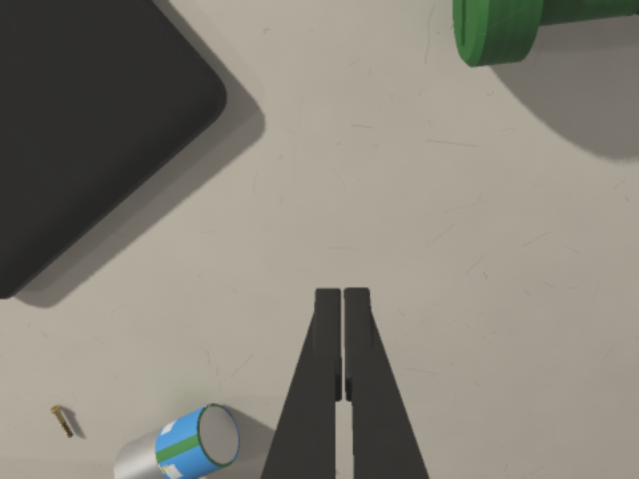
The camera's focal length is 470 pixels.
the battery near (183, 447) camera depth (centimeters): 24
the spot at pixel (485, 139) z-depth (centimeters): 18
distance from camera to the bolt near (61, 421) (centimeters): 27
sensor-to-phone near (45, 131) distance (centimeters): 17
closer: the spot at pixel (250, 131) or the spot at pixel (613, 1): spot at pixel (613, 1)
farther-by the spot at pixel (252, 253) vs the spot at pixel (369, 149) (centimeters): 3
